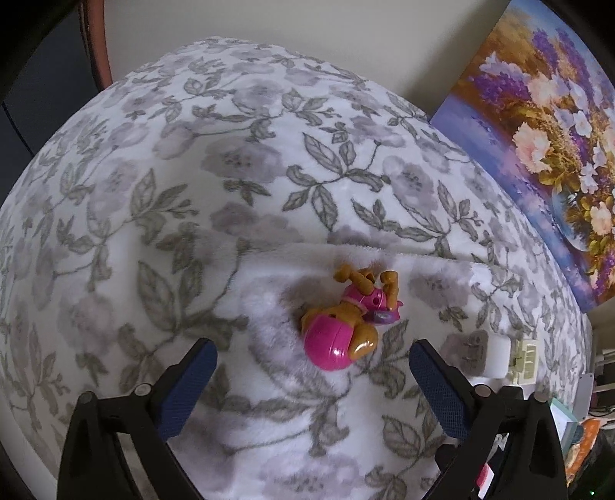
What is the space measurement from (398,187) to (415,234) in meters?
0.051

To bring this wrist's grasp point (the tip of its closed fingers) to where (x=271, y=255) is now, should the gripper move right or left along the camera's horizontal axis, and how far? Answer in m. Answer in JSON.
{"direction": "left", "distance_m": 0.026}

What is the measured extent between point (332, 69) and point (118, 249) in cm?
38.0

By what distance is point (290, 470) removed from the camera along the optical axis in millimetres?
119

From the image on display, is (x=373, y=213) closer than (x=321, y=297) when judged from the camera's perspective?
No

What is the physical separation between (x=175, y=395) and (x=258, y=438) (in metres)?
0.086

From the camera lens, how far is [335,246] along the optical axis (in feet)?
0.536

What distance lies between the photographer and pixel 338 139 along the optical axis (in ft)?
0.706

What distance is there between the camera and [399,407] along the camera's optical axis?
0.147m

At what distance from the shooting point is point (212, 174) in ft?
0.571

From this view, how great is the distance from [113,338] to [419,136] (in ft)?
1.261

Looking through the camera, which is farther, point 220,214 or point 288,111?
point 288,111

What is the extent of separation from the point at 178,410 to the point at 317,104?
303mm

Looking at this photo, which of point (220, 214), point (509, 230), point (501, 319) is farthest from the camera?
point (509, 230)

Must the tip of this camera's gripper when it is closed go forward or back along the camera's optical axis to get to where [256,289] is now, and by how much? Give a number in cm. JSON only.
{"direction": "forward", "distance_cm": 2.2}

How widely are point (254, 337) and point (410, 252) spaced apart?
14.2cm

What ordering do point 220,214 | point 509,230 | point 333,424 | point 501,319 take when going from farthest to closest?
1. point 509,230
2. point 501,319
3. point 220,214
4. point 333,424

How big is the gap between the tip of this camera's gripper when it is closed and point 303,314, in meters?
0.025

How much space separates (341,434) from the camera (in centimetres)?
13.4

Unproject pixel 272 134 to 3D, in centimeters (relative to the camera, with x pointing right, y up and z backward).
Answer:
(-3.8, 13.2, -20.0)

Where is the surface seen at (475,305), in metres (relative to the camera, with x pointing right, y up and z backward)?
(0.160, -0.034, -0.188)

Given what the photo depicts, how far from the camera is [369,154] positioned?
0.217 meters

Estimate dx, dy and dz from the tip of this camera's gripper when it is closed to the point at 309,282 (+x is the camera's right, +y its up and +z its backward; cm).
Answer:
(-0.1, 2.7, -3.1)

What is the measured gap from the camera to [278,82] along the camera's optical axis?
0.236 metres

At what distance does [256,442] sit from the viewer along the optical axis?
0.122m

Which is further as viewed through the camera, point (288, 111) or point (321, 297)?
point (288, 111)

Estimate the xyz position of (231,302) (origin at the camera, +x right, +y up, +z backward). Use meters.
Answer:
(-0.052, -0.021, -0.147)
